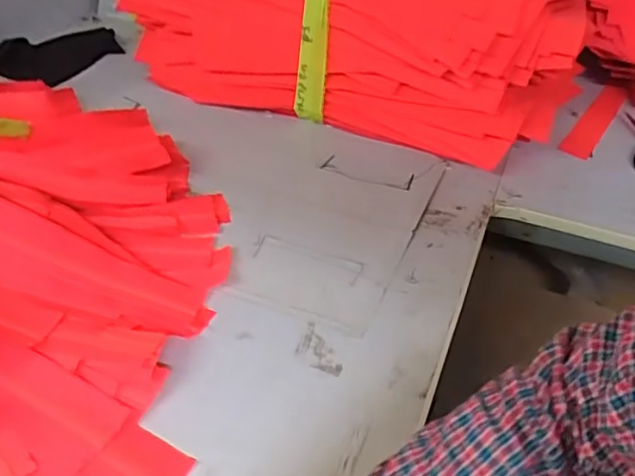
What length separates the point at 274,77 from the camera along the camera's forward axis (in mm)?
843

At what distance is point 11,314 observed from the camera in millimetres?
541

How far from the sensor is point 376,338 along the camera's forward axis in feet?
1.867

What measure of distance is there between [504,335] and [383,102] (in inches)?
27.30

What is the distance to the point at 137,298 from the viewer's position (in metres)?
0.578

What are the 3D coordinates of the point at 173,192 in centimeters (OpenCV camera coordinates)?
(-17.1, -5.6, 71.0)

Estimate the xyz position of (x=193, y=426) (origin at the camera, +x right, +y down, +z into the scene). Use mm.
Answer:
(-102, 158, 500)

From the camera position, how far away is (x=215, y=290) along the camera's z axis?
0.614m

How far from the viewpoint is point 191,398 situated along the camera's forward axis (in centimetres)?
51.8

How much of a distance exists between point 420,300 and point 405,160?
26.6 centimetres

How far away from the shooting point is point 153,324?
55.9 cm

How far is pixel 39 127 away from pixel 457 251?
536 millimetres

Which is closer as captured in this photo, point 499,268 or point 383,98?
point 383,98

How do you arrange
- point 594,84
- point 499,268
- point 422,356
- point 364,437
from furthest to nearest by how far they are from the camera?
point 499,268
point 594,84
point 422,356
point 364,437

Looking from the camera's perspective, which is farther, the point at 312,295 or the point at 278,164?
the point at 278,164

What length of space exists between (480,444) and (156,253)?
0.426 meters

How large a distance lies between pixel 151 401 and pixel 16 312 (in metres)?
0.150

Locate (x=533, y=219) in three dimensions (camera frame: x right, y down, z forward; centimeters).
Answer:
(28.1, -2.3, 71.5)

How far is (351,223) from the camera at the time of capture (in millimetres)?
707

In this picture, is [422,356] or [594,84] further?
[594,84]

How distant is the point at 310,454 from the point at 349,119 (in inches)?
18.98

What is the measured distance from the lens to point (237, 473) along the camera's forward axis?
1.557 ft

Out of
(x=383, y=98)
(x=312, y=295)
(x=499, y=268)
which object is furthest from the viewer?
(x=499, y=268)
